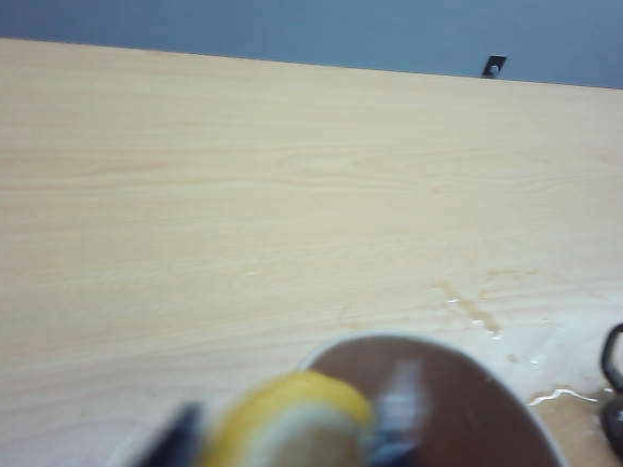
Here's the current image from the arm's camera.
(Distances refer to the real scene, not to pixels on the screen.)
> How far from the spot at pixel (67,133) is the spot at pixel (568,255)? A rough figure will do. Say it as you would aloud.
three hundred sixty-five millimetres
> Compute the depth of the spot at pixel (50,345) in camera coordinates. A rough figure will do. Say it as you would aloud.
two hundred sixteen millimetres
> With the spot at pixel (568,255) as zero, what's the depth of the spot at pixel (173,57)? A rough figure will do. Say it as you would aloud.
one hundred three millimetres
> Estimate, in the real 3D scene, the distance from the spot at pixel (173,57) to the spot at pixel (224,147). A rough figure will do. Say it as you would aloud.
one hundred fifty-three millimetres
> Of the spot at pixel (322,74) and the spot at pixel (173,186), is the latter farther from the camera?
no
